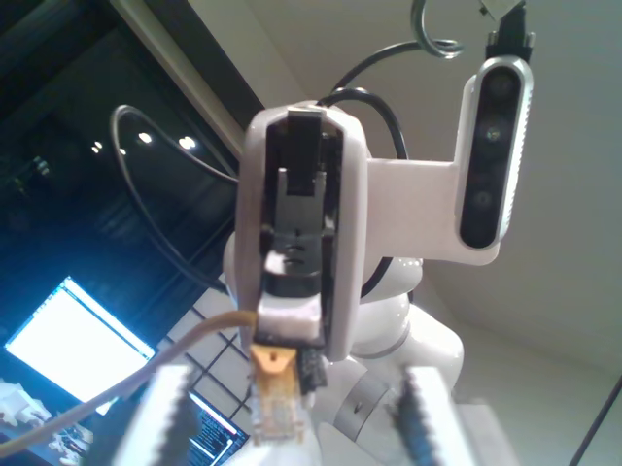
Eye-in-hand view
closest to lens, the spot at (331, 49) or the spot at (81, 348):
spot at (81, 348)
viewer distance to the spot at (67, 170) (m):
3.05
closest between the spot at (594, 136) and the spot at (528, 202):
spot at (594, 136)
the spot at (331, 49)–the spot at (81, 348) distance (m):
1.53
the spot at (17, 317) camera depth (m):
2.96
